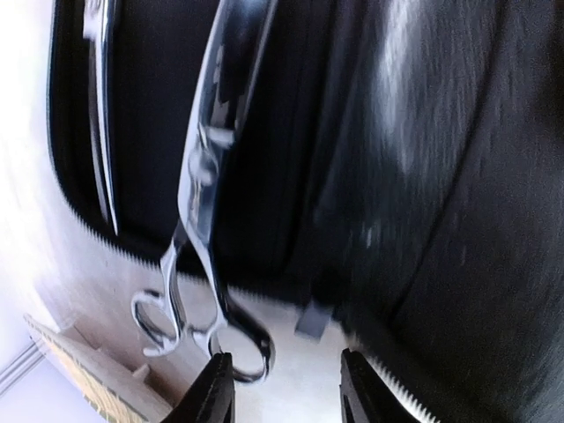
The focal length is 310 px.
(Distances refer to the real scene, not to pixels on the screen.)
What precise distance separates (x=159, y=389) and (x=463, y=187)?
230 millimetres

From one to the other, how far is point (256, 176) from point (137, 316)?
12.2 cm

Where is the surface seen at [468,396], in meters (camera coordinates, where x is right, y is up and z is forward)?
(0.050, -0.049, 0.063)

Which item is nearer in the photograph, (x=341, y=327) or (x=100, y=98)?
(x=100, y=98)

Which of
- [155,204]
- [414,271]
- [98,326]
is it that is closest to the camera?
[414,271]

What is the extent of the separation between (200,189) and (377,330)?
0.054 meters

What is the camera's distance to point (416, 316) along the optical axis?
2.53 inches

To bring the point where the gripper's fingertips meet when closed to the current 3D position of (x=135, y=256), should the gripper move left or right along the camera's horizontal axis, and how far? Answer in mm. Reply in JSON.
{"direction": "left", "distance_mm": 50}

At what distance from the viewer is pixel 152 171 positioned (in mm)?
82

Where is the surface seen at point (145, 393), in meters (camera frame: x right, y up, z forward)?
(-0.079, -0.104, 0.146)

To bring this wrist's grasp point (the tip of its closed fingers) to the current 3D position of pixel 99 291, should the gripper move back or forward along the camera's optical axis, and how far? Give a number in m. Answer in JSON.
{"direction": "forward", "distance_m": 0.063}

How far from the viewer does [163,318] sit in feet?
0.440

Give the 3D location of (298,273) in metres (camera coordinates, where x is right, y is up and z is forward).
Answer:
(0.004, -0.015, 0.077)

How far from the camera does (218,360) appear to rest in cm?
8.5

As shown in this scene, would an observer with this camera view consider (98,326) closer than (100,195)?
No

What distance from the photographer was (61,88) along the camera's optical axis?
0.076 m

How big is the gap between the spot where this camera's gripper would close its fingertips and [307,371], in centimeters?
1.9

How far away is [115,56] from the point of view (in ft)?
0.222

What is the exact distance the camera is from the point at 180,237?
3.15 inches

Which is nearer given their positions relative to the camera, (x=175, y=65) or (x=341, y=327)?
(x=175, y=65)

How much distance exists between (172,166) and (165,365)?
0.457 ft

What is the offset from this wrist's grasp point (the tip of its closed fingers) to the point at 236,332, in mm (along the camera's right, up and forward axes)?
(-19, 4, 20)

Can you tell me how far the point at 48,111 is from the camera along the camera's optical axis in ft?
0.255

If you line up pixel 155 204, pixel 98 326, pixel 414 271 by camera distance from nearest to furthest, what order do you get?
pixel 414 271, pixel 155 204, pixel 98 326

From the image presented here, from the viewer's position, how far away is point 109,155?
0.263 ft
